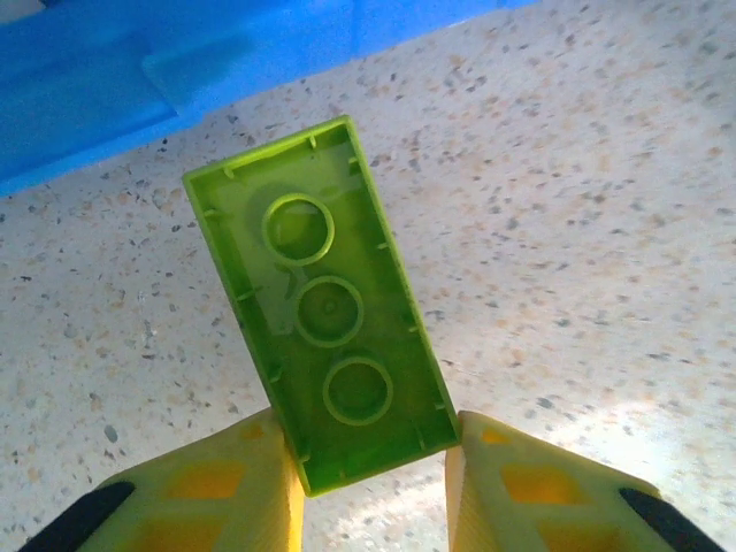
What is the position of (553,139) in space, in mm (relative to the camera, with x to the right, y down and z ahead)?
(58, -42, 139)

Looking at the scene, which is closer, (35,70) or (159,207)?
(35,70)

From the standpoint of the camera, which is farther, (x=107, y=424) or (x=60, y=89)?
(x=107, y=424)

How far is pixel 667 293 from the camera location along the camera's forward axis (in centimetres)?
14.3

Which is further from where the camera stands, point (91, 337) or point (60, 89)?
point (91, 337)

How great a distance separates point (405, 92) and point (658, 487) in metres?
0.151

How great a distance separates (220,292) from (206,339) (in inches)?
0.60

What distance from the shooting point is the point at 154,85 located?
8.6cm

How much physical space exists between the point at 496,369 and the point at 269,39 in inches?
4.37

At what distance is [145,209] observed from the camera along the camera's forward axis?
0.134 meters

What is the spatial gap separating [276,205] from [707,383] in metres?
0.151

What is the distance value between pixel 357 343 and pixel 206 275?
7.1cm

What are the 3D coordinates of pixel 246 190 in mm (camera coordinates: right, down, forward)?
(-22, -16, 82)

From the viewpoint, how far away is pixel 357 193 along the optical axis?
0.083 m

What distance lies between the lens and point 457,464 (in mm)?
77

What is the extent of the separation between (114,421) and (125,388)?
0.036 ft

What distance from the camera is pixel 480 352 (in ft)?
0.463

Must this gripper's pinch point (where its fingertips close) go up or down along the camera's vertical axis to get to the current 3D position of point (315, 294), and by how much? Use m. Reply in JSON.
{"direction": "up", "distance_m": 0.031}

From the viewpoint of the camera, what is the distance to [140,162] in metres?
0.134

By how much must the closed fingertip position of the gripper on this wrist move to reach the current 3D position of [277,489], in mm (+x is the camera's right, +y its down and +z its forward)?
(-14, -3, -28)

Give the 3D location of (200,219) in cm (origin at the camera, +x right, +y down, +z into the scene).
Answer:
(-3.0, -1.0, 7.9)

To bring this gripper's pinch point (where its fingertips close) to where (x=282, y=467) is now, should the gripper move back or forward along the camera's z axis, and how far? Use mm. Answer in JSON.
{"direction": "back", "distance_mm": 24}

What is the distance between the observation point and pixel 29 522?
0.137 m

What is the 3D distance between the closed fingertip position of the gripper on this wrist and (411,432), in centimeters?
1.2

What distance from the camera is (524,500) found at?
0.068 metres
